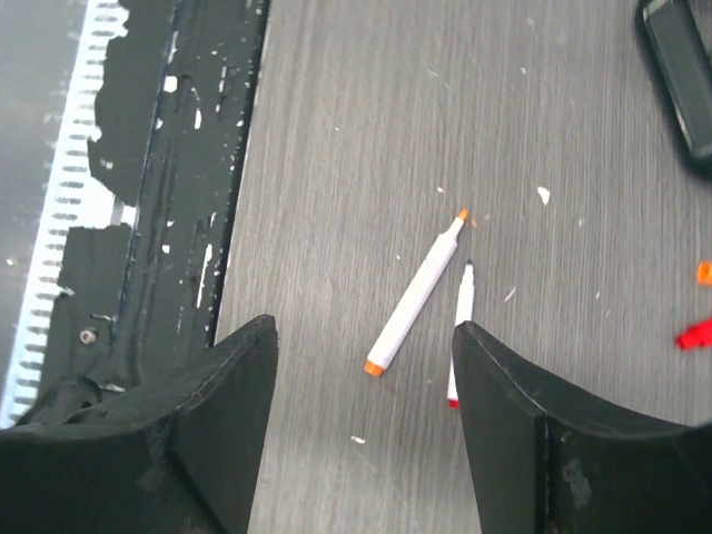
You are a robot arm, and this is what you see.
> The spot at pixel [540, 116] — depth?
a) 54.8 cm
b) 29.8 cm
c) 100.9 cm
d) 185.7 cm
b
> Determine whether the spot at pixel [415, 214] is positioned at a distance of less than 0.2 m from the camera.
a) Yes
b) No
b
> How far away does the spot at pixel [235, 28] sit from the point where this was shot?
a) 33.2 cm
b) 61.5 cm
a
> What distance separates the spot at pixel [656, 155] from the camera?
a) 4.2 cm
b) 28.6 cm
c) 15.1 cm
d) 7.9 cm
b
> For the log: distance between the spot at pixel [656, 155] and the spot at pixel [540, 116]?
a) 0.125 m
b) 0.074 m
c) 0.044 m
b
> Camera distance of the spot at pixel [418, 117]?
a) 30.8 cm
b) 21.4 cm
a
